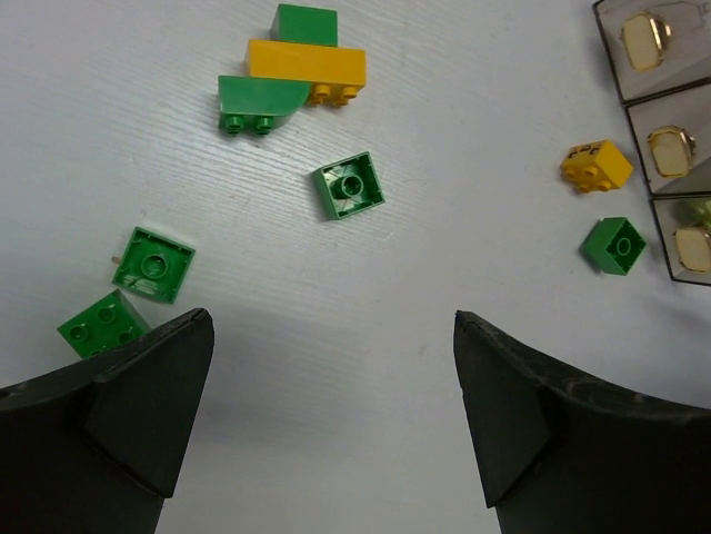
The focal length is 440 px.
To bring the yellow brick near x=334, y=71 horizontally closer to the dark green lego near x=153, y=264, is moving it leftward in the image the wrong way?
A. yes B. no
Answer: B
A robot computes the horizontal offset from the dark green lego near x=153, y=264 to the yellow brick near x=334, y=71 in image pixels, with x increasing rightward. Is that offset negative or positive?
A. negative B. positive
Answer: B
